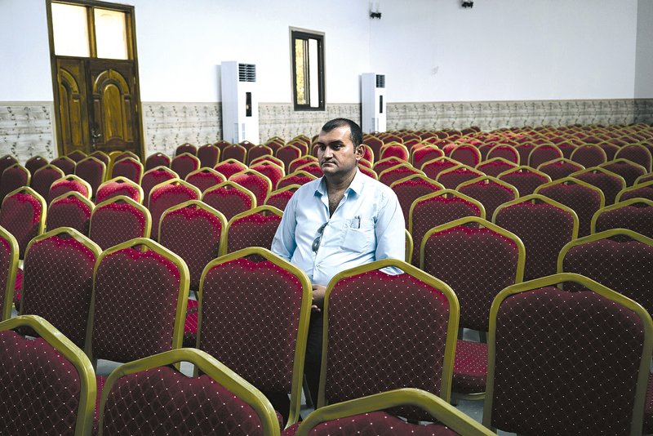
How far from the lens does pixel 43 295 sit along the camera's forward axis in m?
3.06

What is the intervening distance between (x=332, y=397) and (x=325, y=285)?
68 centimetres

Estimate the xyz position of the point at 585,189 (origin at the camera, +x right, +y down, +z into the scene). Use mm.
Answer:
(1719, -192, 4559)

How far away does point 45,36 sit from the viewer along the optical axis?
11.2 m

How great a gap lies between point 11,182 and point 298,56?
1134cm

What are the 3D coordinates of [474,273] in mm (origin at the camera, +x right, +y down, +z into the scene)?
(694, 262, 3219)

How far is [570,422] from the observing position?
7.09 feet

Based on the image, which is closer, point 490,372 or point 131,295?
point 490,372

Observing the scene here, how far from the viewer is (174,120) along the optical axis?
13875mm

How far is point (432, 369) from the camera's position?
2316 millimetres

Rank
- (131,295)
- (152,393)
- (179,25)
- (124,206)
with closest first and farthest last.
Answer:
(152,393)
(131,295)
(124,206)
(179,25)

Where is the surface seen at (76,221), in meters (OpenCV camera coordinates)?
(-1.65, 0.02, 4.54)

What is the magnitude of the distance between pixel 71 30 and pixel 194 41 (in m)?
2.73

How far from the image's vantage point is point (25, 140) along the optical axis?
36.5 ft

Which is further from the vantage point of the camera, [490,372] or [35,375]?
[490,372]

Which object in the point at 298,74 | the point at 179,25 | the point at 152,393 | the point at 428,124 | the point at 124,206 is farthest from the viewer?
the point at 428,124

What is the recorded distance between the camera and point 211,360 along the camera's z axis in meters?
1.48

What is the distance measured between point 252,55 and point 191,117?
241cm

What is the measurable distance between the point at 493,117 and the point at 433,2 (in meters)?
3.91

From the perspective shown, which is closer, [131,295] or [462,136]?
[131,295]

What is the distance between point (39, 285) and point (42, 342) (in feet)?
4.77

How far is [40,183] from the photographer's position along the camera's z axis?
666 cm

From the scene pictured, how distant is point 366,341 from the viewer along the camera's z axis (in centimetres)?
240
